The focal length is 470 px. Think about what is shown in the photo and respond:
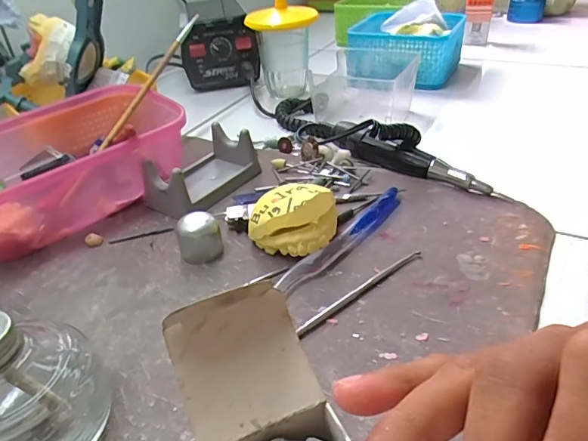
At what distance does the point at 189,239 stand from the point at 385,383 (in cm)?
21.1

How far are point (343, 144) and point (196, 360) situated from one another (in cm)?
29.7

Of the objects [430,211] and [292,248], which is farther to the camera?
[430,211]

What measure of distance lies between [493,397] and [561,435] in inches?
0.65

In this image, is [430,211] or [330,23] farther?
[330,23]

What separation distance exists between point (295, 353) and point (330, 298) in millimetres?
91

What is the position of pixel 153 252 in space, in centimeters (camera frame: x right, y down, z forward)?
(-10.3, 2.4, 34.1)

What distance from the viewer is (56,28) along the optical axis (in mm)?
433

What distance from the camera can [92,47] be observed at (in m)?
0.46

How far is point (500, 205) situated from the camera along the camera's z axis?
35.9 centimetres

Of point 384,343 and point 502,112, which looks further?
point 502,112

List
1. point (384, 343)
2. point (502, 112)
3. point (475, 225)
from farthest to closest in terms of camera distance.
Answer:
1. point (502, 112)
2. point (475, 225)
3. point (384, 343)

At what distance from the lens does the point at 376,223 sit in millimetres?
349

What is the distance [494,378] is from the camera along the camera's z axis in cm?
11.4

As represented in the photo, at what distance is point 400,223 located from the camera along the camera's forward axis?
1.152 ft

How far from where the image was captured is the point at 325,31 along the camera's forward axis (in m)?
0.95

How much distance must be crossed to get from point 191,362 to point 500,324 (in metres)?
0.17

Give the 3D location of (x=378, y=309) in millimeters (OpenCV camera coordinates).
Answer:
(50, 54, 279)

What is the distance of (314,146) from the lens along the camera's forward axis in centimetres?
42.9

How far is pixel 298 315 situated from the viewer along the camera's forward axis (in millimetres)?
280

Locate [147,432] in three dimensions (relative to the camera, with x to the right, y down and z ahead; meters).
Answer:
(-0.071, 0.102, 0.224)

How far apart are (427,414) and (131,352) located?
19.5cm

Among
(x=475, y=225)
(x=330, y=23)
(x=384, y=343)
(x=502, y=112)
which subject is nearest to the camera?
(x=384, y=343)
